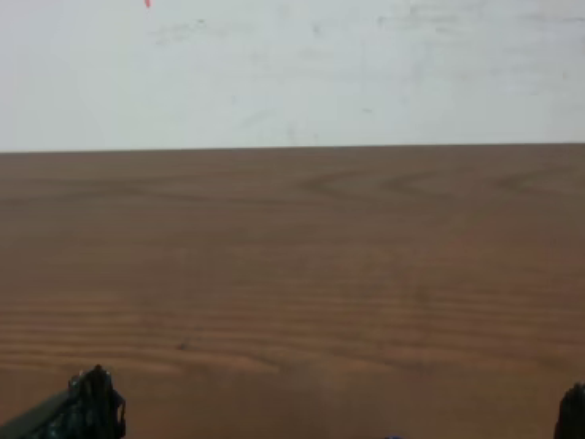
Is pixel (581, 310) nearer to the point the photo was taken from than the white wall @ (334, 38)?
yes

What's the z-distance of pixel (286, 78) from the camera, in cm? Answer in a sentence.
The depth is 57.8cm.

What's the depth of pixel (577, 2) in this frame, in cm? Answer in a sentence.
Its depth is about 51.4cm.

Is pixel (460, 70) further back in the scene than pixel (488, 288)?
yes

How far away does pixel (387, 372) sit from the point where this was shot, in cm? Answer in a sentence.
I'd estimate 31.3cm.

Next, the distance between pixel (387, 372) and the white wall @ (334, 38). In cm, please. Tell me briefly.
About 37.4cm, straight-line.

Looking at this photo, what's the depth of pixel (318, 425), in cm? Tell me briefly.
Roughly 28.4cm.

